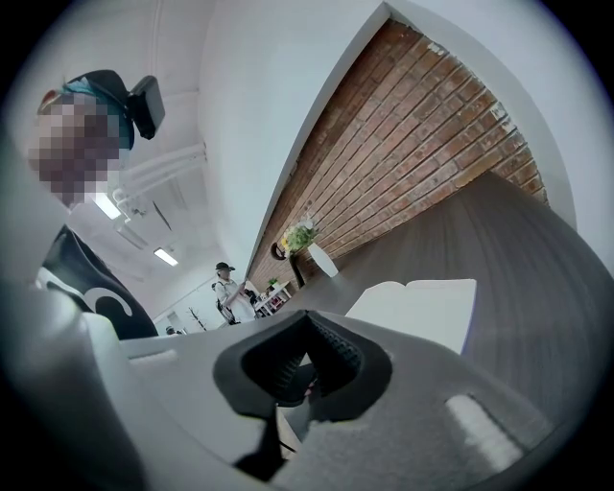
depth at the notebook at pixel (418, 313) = 18.6 cm
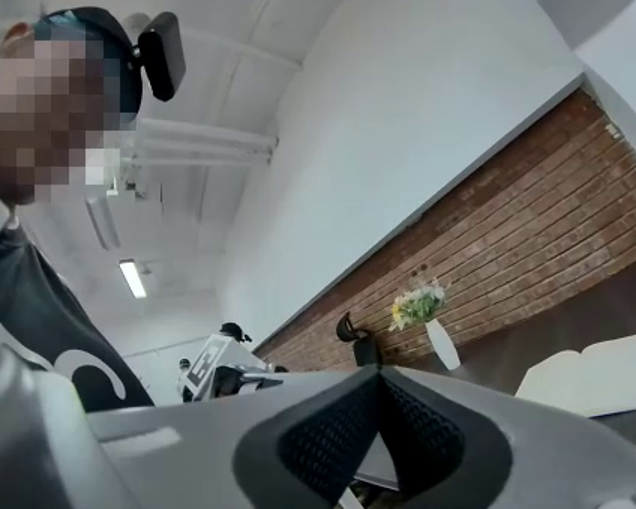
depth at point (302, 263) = 169.0 cm
